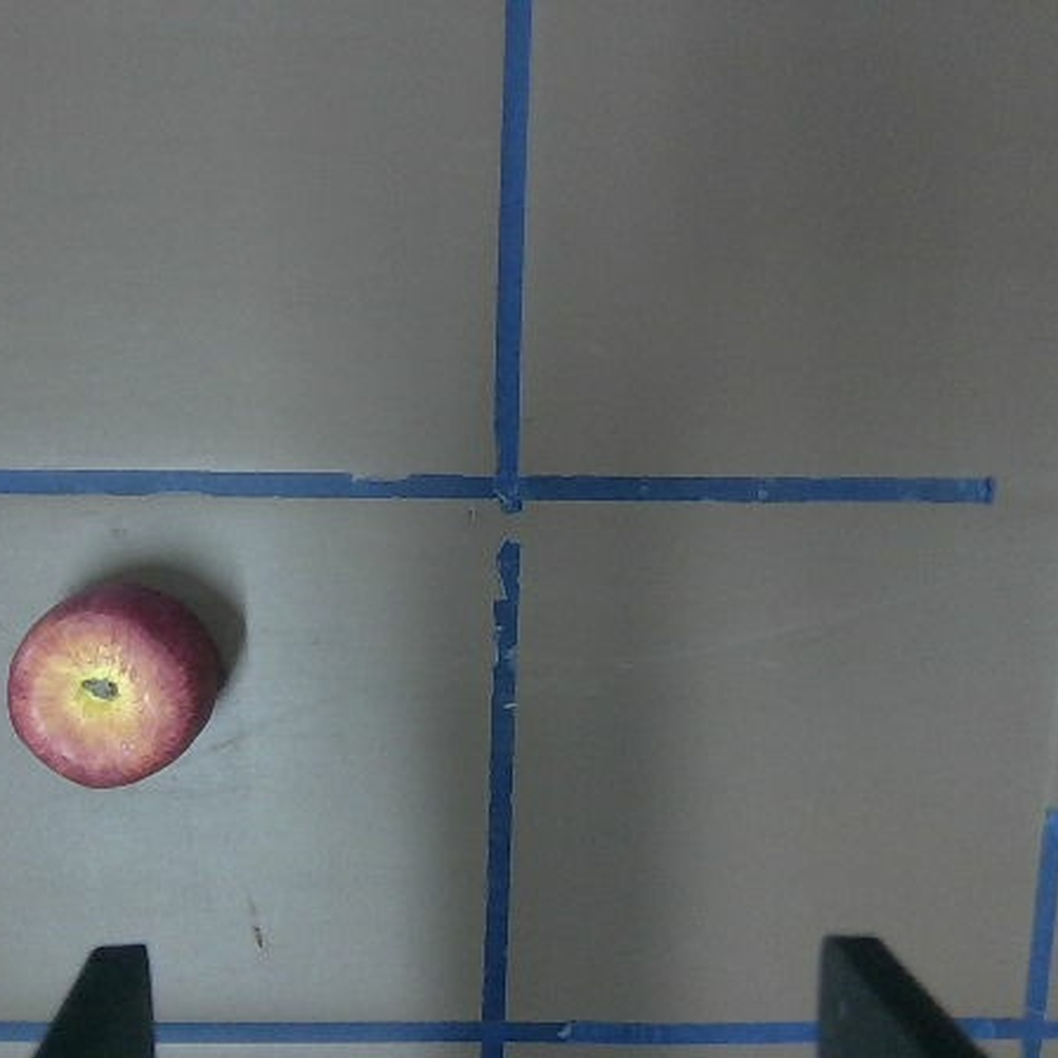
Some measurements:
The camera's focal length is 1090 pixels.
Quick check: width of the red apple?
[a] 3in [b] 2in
[a]

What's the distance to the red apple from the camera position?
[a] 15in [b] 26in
[a]

